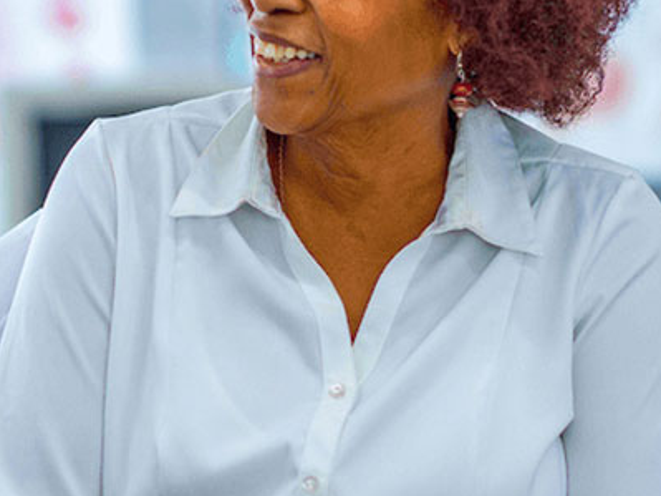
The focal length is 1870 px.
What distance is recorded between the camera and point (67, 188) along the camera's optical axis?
5.48 ft

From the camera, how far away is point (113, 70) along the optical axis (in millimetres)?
5558

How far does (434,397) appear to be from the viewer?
1593 millimetres

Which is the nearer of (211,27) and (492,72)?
(492,72)

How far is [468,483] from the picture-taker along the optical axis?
5.12 feet

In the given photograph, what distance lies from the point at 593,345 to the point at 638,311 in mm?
52

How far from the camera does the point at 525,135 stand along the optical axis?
5.86ft

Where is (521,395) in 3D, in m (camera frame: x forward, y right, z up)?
(1.60, 0.16, -0.13)

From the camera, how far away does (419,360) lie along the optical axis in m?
1.61

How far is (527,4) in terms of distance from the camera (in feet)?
5.64

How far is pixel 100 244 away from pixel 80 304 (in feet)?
0.19

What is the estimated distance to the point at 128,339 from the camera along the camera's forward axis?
161 centimetres

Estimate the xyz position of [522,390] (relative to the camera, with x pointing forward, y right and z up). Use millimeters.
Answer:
(1603, 165, -122)

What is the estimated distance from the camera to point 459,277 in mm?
1667

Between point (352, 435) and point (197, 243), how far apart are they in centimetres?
23

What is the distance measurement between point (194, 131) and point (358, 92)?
17cm

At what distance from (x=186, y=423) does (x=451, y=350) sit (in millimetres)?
237

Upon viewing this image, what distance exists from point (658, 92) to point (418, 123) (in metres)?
3.35

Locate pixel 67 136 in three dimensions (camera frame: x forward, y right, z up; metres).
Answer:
(3.34, -0.47, 0.20)
